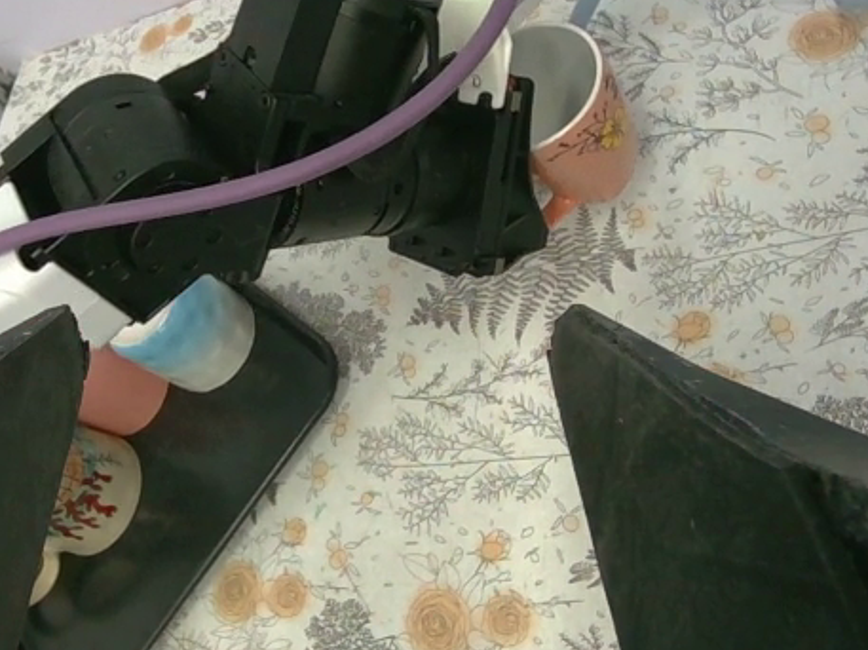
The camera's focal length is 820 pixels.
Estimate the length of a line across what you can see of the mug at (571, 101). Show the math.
Real size ≈ 10.6 cm
Edge pixels: (553, 23), (596, 202)
Size in pixels = √((596 − 553)² + (202 − 23)²) = 184 px
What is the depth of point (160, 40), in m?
0.906
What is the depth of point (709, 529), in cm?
8.9
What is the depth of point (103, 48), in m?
0.958
